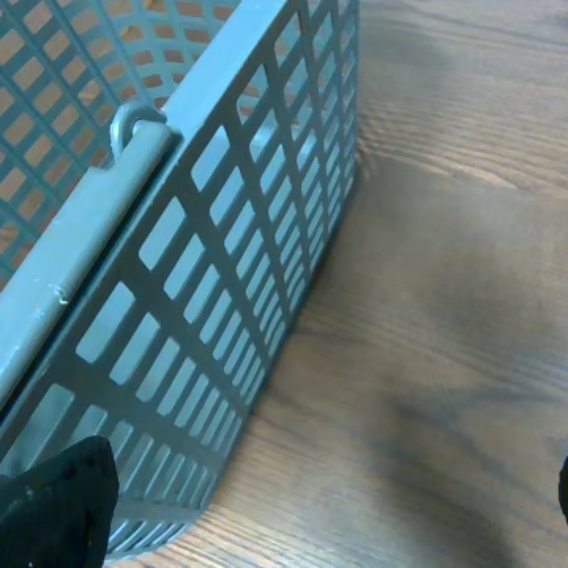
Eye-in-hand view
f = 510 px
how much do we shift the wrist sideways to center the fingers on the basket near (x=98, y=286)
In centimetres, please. Roughly 5.8 cm left for the basket near (x=98, y=286).
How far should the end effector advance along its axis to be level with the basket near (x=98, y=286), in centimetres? Looks like 4.2 cm.
